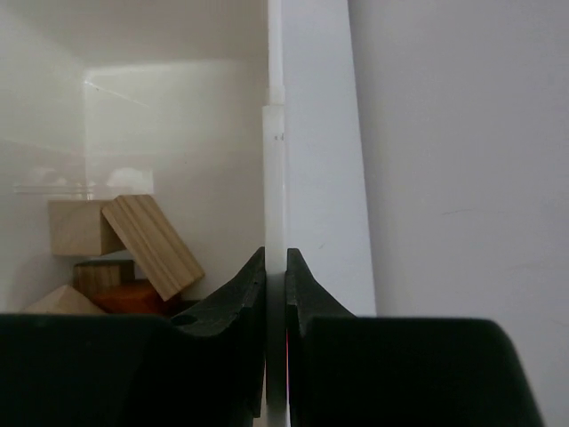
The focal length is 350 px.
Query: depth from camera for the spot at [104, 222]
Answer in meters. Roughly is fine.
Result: Approx. 0.20m
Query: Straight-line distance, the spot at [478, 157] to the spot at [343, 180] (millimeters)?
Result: Approx. 164mm
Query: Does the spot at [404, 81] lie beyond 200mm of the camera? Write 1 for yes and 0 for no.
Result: 1
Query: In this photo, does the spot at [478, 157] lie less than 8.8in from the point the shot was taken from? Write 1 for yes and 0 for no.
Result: 0
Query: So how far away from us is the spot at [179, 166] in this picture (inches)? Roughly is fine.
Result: Approx. 9in
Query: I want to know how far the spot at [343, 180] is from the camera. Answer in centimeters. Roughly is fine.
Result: Approx. 46cm
